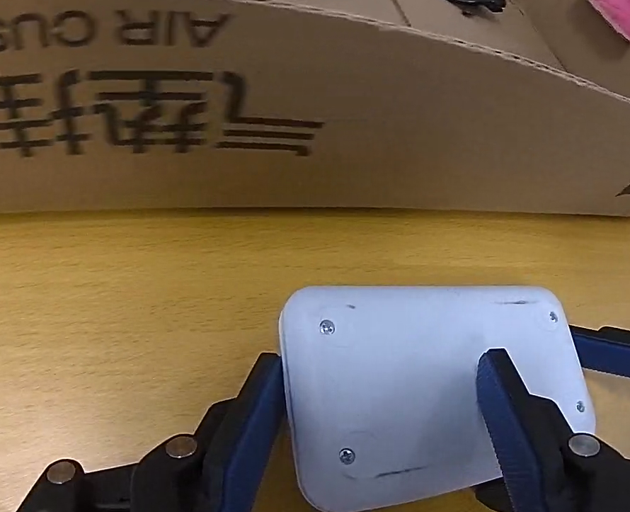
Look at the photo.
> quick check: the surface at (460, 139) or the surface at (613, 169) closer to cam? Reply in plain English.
Of the surface at (460, 139) and the surface at (613, 169), the camera is closer to the surface at (460, 139).
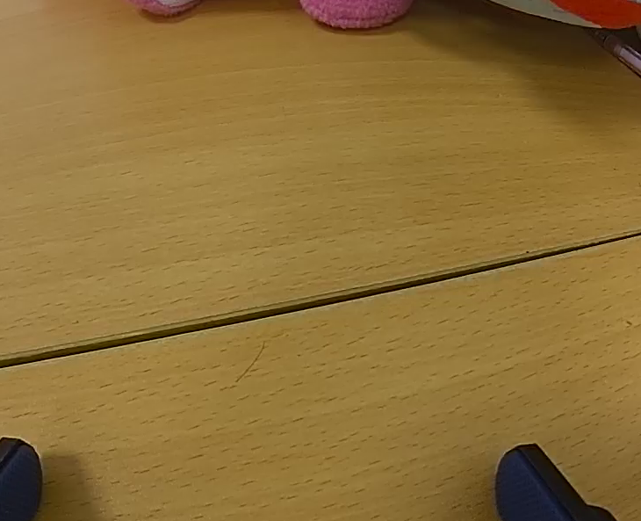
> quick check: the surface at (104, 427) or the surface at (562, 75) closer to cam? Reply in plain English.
Of the surface at (104, 427) and the surface at (562, 75), the camera is closer to the surface at (104, 427).
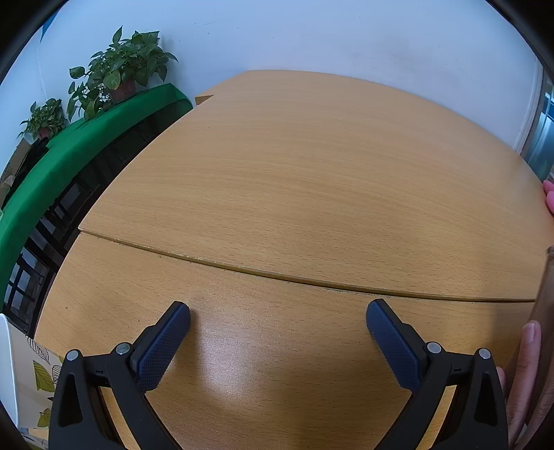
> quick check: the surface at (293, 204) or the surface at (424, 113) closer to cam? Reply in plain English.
Of the surface at (293, 204) and the surface at (424, 113), the camera is closer to the surface at (293, 204).
